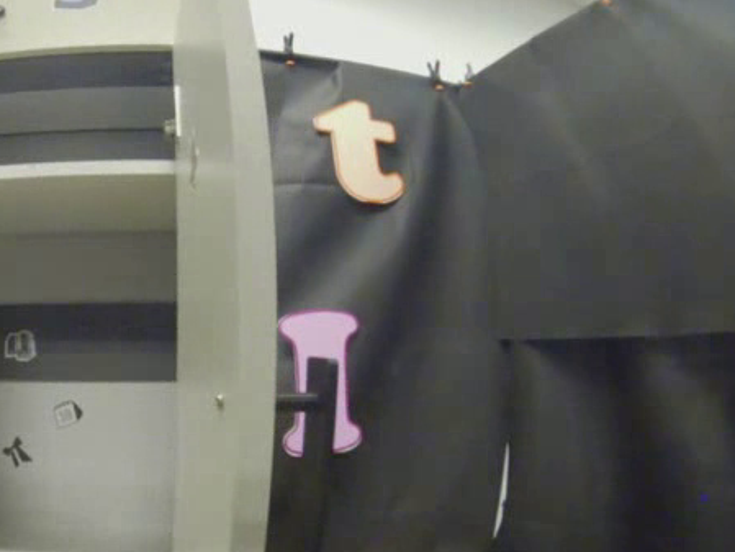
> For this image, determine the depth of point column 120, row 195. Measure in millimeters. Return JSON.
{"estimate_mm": 492}
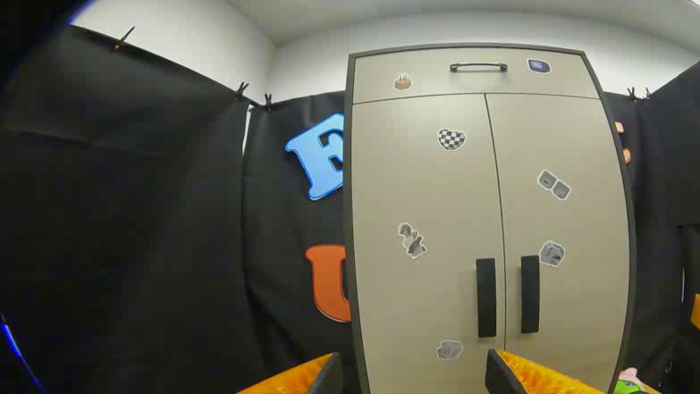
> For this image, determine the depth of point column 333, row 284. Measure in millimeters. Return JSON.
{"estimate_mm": 825}
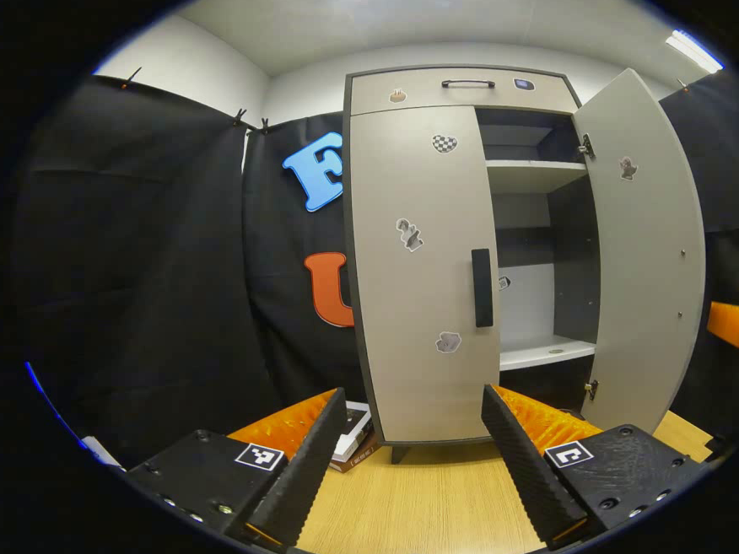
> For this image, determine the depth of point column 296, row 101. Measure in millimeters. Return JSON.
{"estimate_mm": 704}
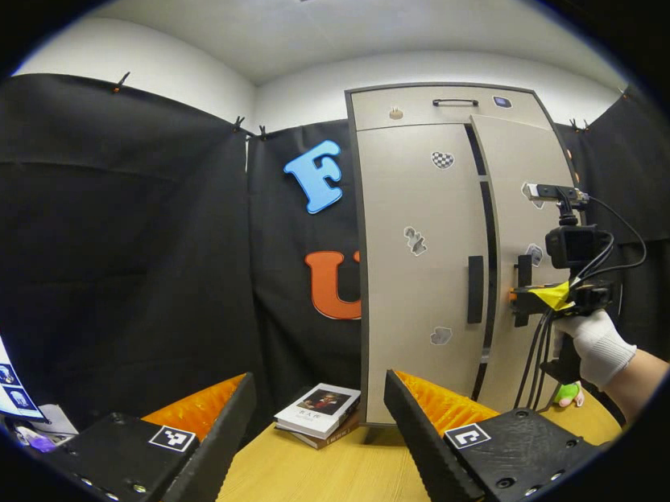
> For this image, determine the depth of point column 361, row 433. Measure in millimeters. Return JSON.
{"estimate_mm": 292}
